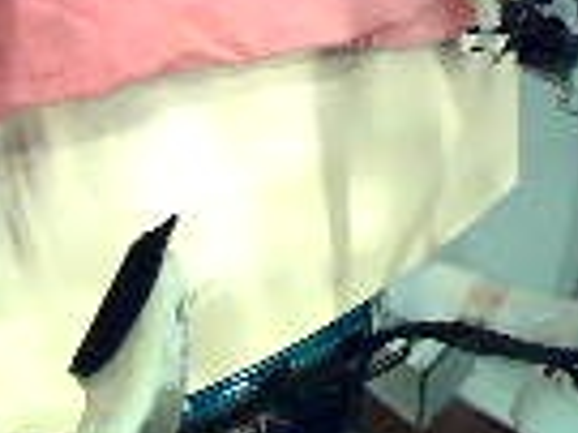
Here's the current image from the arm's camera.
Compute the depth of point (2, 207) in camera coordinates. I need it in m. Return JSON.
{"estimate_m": 0.156}
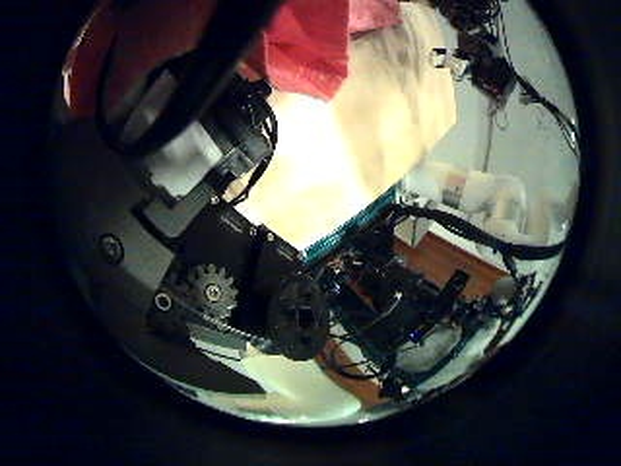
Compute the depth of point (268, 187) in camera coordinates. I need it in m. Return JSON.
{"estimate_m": 0.159}
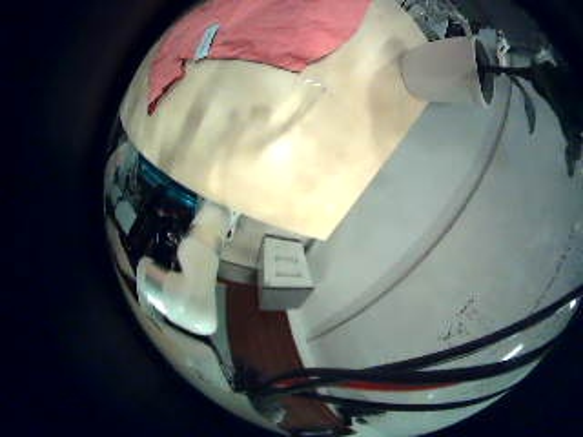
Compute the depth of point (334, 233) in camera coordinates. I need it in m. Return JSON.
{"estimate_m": 1.081}
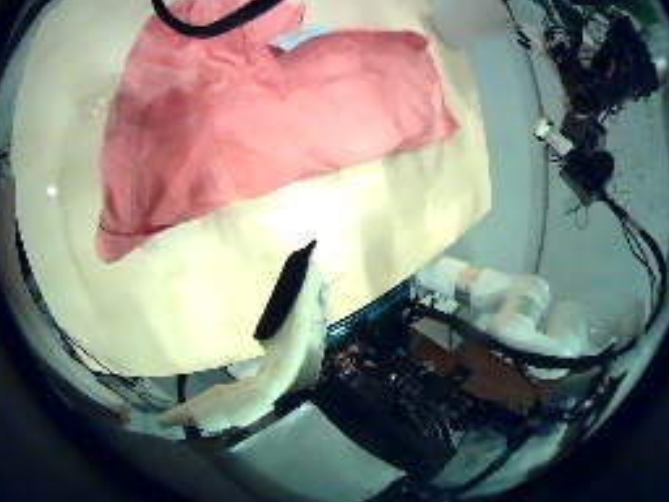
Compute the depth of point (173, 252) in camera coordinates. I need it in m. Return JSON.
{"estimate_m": 0.225}
